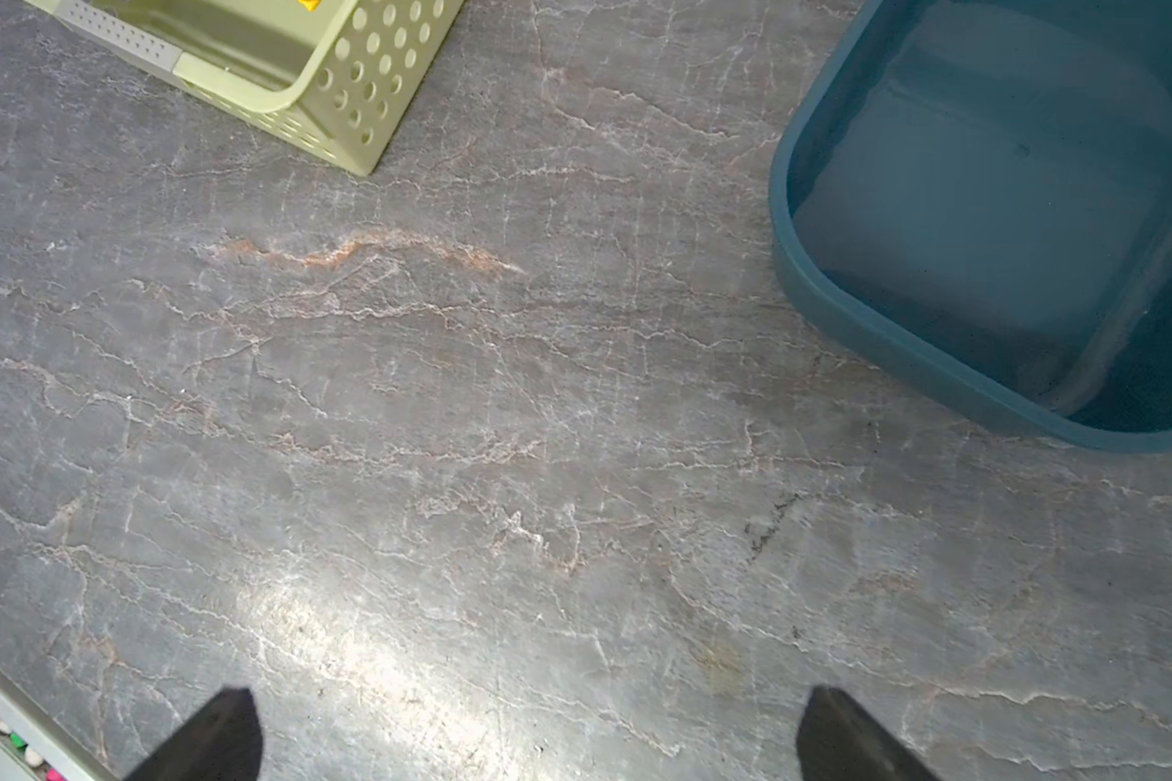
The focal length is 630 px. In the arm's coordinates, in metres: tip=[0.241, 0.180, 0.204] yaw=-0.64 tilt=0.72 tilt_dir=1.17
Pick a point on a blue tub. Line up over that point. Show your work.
Blue tub: pixel (1100, 141)
Where the gripper would land: (607, 590)
Offset right in the picture ≈ 0.216 m
Offset up in the picture ≈ 0.174 m
Picture right, in the arm's axes = (cos(yaw), sin(yaw)) = (cos(-0.64), sin(-0.64)) = (0.802, -0.597)
Picture up, in the arm's axes = (-sin(yaw), cos(yaw)) = (0.597, 0.802)
Move = offset right × picture right + offset up × picture up = 0.216 × (0.802, -0.597) + 0.174 × (0.597, 0.802) = (0.277, 0.011) m
Goal = tip + move = (0.241, 0.180) + (0.277, 0.011) = (0.518, 0.191) m
Length of the move = √(0.277² + 0.011²) = 0.277 m
Lined up already (within 0.02 m)? 0.277 ≥ 0.02, so no
